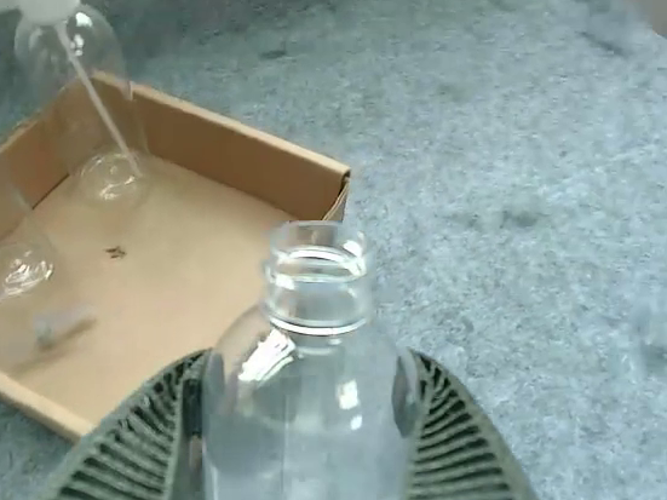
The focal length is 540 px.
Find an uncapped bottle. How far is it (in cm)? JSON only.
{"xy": [310, 333], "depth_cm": 10.7}
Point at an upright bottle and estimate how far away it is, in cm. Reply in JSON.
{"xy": [310, 297], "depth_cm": 10.7}
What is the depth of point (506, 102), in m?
0.351
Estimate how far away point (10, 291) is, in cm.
26.4
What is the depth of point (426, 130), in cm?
33.5
